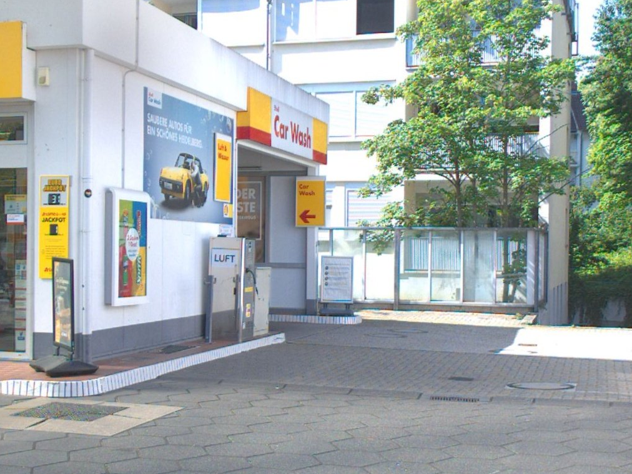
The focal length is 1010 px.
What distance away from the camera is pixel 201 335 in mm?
14759

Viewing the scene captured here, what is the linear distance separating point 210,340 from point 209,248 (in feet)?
5.13

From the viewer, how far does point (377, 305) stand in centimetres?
2589

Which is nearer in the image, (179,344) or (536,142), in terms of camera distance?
(179,344)

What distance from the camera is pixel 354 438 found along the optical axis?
793cm

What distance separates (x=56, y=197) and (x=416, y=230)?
15.5 metres

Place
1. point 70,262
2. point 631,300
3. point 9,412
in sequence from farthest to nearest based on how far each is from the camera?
point 631,300 → point 70,262 → point 9,412

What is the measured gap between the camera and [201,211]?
48.5 feet

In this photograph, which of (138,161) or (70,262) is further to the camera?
(138,161)

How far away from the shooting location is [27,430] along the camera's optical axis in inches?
317

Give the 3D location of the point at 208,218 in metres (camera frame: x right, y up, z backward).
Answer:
(-1.61, 0.26, -15.06)

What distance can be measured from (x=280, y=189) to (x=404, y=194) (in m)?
8.35

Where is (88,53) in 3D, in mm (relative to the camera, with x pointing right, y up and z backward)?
(-2539, 1947, -11250)

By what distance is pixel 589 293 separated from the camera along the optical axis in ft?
123

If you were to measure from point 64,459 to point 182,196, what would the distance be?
7348 millimetres

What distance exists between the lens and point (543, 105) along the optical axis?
24745 mm

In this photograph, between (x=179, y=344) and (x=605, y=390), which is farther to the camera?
(x=179, y=344)

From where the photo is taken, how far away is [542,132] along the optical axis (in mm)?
27650

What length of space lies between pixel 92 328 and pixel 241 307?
369cm

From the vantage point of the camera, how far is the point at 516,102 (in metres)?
23.9

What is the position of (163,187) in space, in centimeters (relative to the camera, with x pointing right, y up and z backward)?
(-203, 62, -1346)

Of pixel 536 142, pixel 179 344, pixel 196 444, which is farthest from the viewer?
pixel 536 142

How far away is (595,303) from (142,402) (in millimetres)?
30313
